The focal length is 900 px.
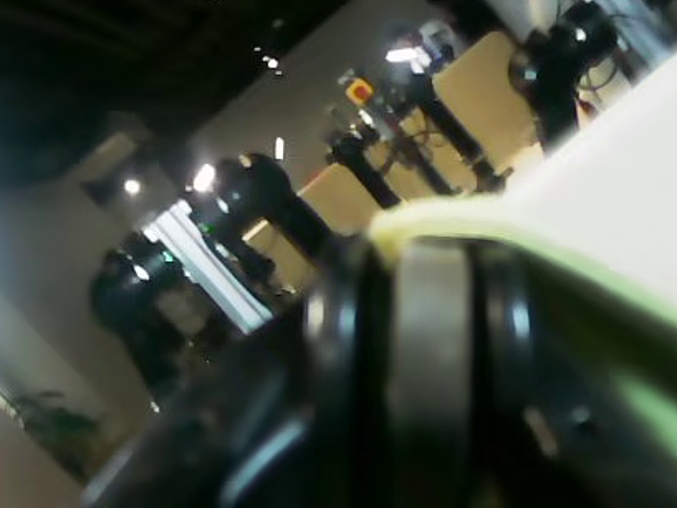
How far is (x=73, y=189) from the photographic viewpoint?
207.17 inches

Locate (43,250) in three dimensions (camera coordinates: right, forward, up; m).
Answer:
(-1.544, 4.938, 0.002)

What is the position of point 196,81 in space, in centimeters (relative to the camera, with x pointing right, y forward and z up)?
(-77.8, 525.3, 94.8)

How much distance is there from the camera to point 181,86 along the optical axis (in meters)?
5.265

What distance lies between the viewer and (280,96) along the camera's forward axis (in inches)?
204.44

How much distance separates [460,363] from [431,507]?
1.5cm

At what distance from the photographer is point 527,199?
551 millimetres

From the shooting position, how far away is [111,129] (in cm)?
516.5

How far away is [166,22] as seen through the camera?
204.33 inches

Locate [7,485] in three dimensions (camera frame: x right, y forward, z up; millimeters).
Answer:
(-1436, 3975, -1021)

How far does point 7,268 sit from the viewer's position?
4710 mm

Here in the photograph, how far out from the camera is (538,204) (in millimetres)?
549

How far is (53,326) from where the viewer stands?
4.666m
